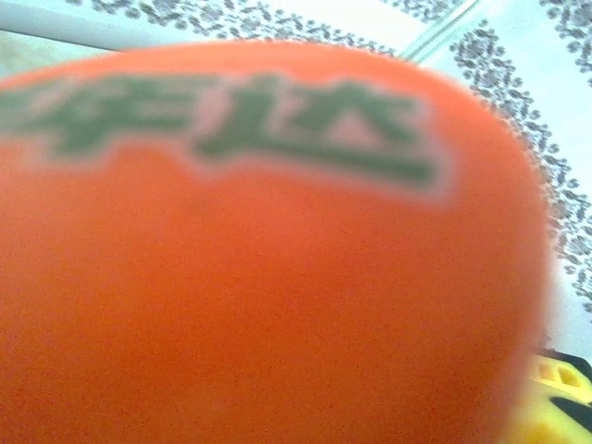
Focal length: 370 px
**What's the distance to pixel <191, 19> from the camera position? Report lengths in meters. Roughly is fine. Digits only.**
0.45

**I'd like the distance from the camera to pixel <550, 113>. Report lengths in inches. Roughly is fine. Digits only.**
21

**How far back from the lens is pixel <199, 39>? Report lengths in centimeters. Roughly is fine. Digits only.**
48

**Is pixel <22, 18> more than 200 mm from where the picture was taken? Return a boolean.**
true

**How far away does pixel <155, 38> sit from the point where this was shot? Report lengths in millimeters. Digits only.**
452

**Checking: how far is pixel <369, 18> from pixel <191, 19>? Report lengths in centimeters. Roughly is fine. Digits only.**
28

